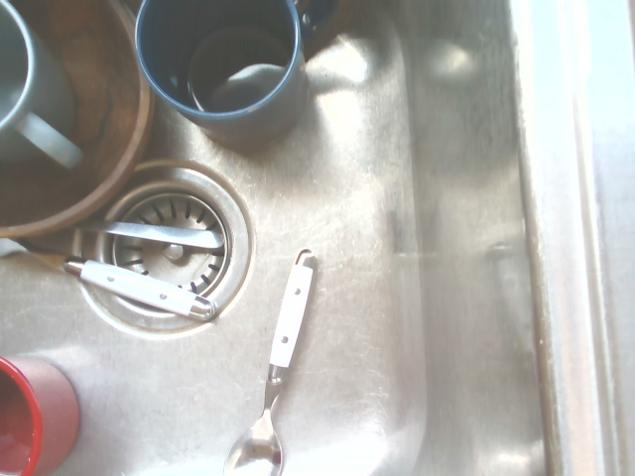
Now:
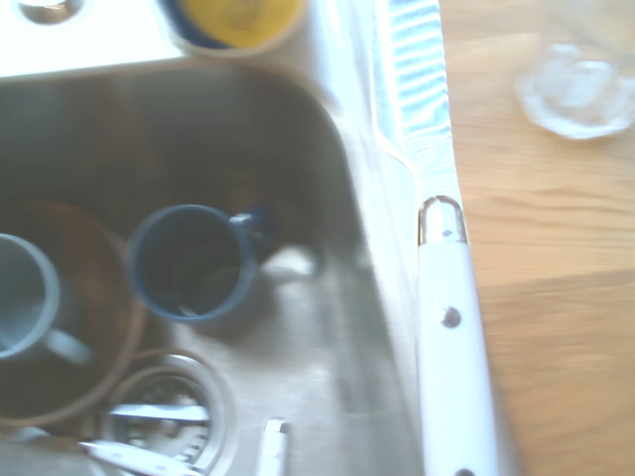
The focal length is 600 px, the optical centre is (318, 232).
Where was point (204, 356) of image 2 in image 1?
[222, 173]
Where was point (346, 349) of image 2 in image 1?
[397, 177]
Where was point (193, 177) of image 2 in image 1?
out of view
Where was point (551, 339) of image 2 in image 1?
out of view
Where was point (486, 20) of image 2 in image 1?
out of view
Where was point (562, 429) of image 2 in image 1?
out of view
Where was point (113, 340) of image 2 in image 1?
[108, 143]
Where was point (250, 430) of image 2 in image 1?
[274, 263]
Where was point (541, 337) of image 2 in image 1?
out of view
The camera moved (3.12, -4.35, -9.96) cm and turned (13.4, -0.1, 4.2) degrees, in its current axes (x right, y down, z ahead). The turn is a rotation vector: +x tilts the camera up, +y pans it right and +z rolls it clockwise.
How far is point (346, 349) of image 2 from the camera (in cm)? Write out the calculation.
In image 1: (397, 177)
Lens distortion: small
Corrected for the turn = (397, 177) rotated by (-13.4, 0.1, -4.2) degrees = (399, 312)
Parallax in x = 399 - 346 = 53 px
Pixels from centre = 399 - 318 = 81 px
Depth = (focal length * move right - pixels from centre * move ahead) / parallax = (600 * 3.12 - 81 * (-9.96)) / 53 = (1872 - (-806.76)) / 53 = 2678.76 / 53 = 50.5 cm
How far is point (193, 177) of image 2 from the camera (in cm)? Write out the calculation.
In image 1: out of view, so can't triangulate
Depth by eye: about 51.6 cm
